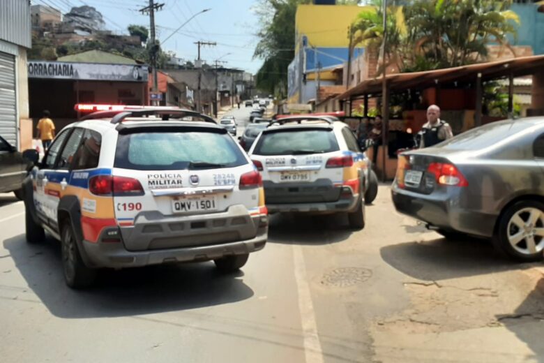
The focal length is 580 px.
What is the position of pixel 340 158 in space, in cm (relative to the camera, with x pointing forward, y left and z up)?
(809, -96, 32)

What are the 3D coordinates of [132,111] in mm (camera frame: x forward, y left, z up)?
(5816, 1403, 707)

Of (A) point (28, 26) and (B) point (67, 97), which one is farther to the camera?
(B) point (67, 97)

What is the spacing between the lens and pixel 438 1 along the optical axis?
65.8 ft

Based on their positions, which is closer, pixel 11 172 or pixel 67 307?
pixel 67 307

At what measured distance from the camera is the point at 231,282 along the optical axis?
20.0 ft

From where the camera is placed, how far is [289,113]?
109ft

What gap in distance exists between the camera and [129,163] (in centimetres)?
517

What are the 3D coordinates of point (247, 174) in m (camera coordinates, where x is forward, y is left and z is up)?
(5.66, 0.24, 0.06)

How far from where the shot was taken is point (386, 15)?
19172mm

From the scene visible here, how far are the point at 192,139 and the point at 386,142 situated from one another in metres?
10.2

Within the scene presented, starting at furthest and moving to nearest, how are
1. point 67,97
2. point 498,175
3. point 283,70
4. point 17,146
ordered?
point 283,70 > point 67,97 > point 17,146 > point 498,175

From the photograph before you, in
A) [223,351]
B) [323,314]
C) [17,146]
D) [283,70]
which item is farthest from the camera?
[283,70]

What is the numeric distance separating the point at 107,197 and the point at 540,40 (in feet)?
103

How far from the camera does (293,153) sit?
324 inches

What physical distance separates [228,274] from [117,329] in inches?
72.8

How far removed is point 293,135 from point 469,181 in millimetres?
3035

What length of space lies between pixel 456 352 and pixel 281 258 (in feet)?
10.7

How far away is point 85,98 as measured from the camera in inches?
1630

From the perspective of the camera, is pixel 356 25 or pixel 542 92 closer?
pixel 542 92

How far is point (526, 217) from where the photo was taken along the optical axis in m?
6.30

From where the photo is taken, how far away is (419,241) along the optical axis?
770 cm

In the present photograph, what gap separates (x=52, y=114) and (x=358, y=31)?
26.2 metres
